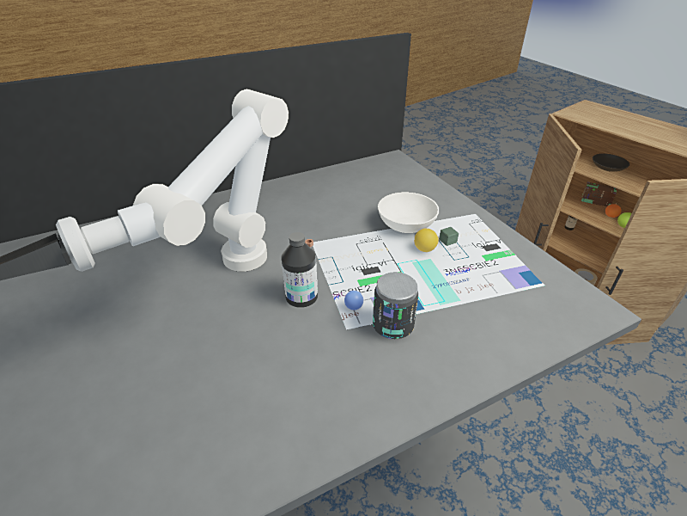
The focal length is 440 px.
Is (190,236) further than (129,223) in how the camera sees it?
Yes

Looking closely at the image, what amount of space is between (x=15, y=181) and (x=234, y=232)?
1.830 ft

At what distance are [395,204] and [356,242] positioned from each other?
17.1 centimetres

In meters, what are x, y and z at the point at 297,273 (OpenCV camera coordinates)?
(-0.089, 0.031, 0.853)

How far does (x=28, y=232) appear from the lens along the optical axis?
1104mm

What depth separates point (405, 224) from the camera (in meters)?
1.054

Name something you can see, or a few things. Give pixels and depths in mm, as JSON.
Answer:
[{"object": "ball", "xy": [354, 300], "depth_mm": 876}, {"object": "bowl", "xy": [408, 211], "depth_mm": 1174}, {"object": "jar", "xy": [395, 305], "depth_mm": 784}, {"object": "block", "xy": [448, 236], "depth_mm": 1052}]

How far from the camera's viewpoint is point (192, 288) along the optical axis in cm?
95.6

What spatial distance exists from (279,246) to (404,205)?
13.83 inches

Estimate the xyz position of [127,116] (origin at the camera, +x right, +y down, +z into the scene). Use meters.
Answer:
(-0.519, -0.340, 1.062)

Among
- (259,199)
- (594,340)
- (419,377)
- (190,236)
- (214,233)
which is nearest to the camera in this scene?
(190,236)

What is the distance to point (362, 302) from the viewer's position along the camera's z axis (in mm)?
888

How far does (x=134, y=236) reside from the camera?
0.676 metres

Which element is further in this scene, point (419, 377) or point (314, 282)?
point (314, 282)

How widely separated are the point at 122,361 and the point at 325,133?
85.1 cm

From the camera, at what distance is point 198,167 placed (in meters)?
0.752

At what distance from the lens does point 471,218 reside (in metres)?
1.166

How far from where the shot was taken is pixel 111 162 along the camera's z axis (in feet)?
3.619
